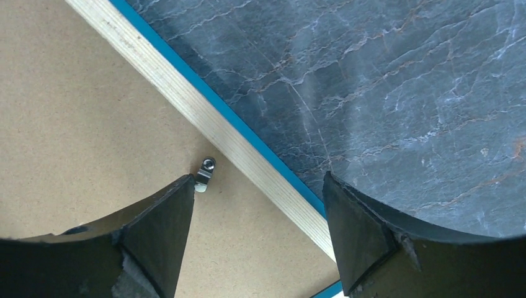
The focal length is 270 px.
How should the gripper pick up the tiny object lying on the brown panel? Close the fingertips gently around its sides, taking care not to scrape the panel beneath.
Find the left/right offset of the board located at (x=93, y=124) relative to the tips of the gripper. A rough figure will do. 4 inches to the left
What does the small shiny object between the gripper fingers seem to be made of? Shiny metal
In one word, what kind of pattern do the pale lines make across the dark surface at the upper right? Veined
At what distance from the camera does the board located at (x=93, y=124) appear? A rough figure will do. approximately 6 inches
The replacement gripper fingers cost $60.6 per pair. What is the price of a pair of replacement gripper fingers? $60.6 per pair
